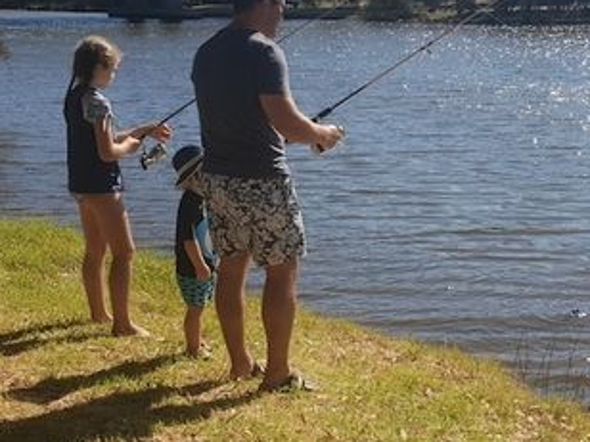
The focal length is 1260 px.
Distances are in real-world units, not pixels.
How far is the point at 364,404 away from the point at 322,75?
1587 inches

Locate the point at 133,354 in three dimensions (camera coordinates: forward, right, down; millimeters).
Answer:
(7286, -916, 761)

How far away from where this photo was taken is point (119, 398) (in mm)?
6365

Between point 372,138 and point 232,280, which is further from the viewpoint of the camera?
point 372,138

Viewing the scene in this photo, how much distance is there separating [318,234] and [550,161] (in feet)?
27.9

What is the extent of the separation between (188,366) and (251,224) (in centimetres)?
135

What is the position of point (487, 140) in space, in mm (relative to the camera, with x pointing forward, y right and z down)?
(26954, 4153, -1735)

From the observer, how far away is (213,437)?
229 inches

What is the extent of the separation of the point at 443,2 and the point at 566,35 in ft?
137

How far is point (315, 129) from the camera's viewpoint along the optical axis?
19.1 feet

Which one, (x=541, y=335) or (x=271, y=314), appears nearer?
(x=271, y=314)

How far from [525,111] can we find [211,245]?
27114 mm

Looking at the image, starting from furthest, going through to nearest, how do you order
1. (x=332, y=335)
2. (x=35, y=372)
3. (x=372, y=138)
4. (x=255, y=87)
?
(x=372, y=138), (x=332, y=335), (x=35, y=372), (x=255, y=87)

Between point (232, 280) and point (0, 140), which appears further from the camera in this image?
point (0, 140)

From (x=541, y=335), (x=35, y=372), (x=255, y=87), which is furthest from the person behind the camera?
(x=541, y=335)

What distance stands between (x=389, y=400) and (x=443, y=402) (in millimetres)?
331

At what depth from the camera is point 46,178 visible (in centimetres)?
2210

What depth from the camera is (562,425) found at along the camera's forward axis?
694 centimetres

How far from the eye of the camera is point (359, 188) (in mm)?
20333

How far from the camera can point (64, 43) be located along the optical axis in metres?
71.5

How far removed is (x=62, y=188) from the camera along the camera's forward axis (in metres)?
20.8

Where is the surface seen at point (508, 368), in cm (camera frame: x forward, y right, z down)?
(995, 169, 117)

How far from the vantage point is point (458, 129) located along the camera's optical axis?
29345mm
